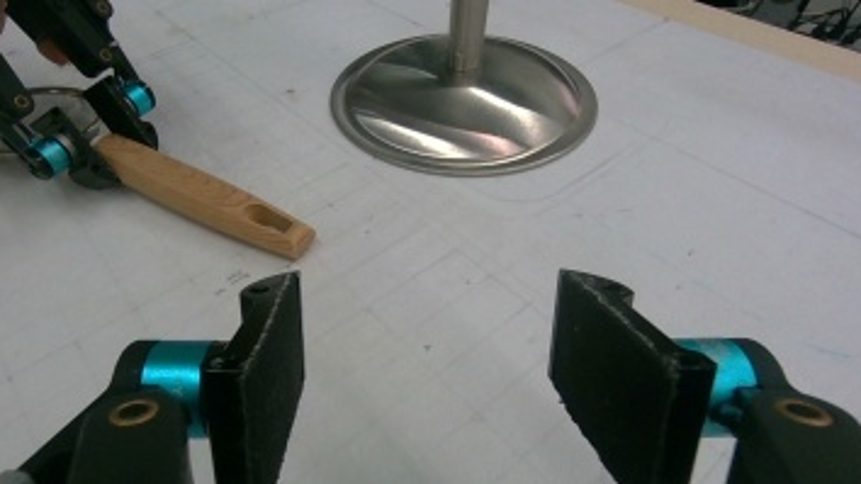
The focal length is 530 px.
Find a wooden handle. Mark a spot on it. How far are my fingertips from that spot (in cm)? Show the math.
Where the fingertips would meet: pixel (415, 322), depth ≈ 11.2 cm
Wooden handle: pixel (190, 190), depth ≈ 23.2 cm
Ahead = object depth - fingertip depth = 23.2 - 11.2 = 12.0 cm
Right of the fingertips ≈ -8.9 cm
Down from the fingertips ≈ -5.1 cm
Straight-line distance = √(ahead² + right² + down²) = √(12.0² + (-8.9)² + (-5.1)²) = 15.8 cm
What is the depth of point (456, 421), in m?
0.174
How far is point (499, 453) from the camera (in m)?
0.167
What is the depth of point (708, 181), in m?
0.247
